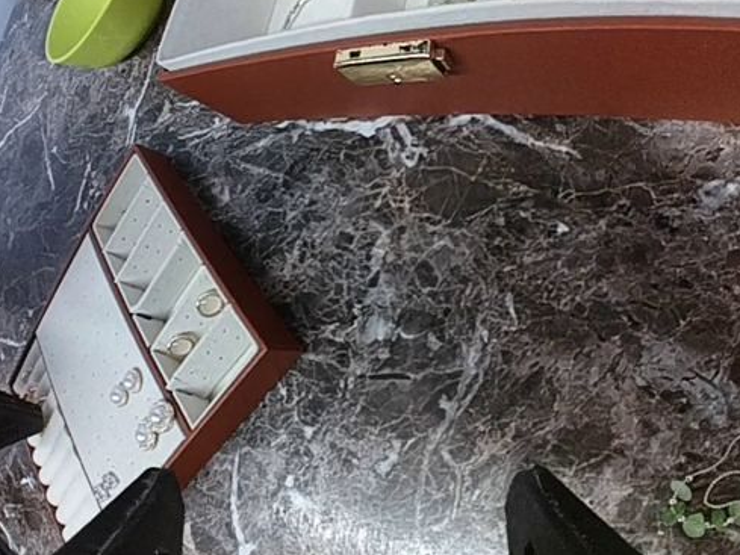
With pixel x growing to the right, is the gripper's x-coordinate smaller or larger than the mixed jewelry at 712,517's in the camera image?
(a) larger (b) smaller
-> b
If the gripper moved sideways into the mixed jewelry, which side of the gripper, right or left, would trail behind the contact, as the camera sees it?
(a) right (b) left
-> b
If the robot shifts sideways to the camera's left, does it go toward or away from the lime-green bowl at 109,6?
(a) toward (b) away from
-> a
If this photo were flipped top-to-bottom, on which side would the cream-lined tray at 153,321 appear, right or left?
(a) left (b) right
-> a
